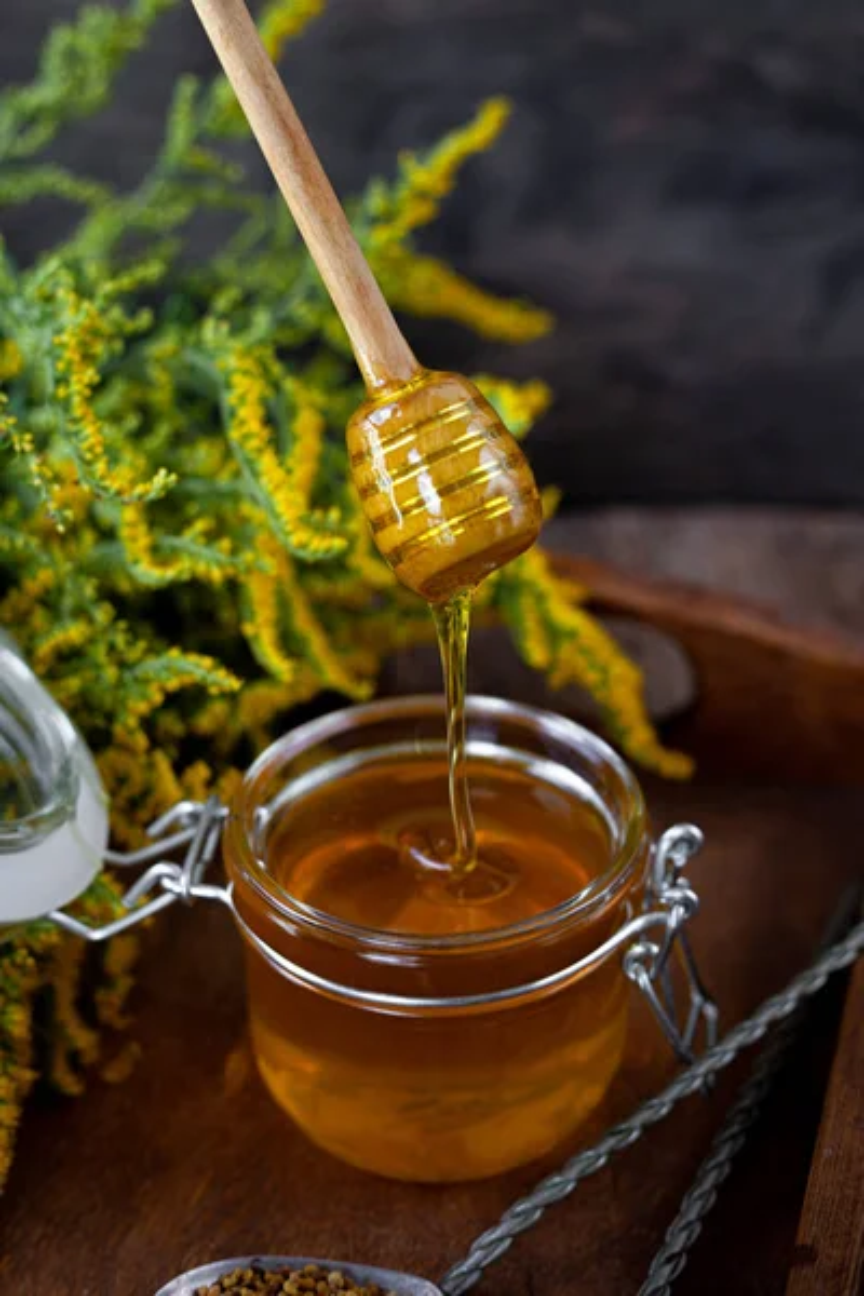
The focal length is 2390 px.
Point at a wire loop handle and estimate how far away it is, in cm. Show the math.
Location: (163, 869)
Edge pixels: (83, 938), (225, 813)
Apparent size = sqrt((225 - 83)^2 + (938 - 813)^2) = 189 px
Physical size ≈ 4.0 cm
Depth = focal length * physical size / apparent size = 2390 * 4.0 / 189 = 50.6 cm
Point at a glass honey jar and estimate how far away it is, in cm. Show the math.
Location: (422, 945)
Edge pixels: (14, 821), (713, 1009)
Apparent size = sqrt((713 - 14)^2 + (1009 - 821)^2) = 724 px
Physical size ≈ 14.8 cm
Depth = focal length * physical size / apparent size = 2390 * 14.8 / 724 = 48.9 cm
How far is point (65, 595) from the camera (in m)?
0.53
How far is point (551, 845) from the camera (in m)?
0.51
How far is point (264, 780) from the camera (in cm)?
51.1
